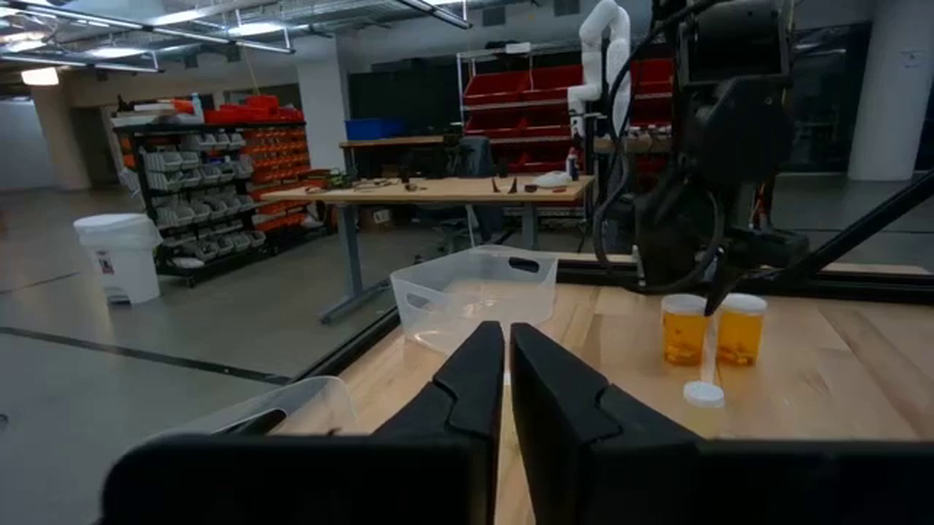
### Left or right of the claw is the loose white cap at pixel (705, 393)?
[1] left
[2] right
[2]

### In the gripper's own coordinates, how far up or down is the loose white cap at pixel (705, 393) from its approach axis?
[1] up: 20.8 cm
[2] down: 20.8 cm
[2]

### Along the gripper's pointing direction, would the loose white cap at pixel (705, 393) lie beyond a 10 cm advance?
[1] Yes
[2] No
[1]

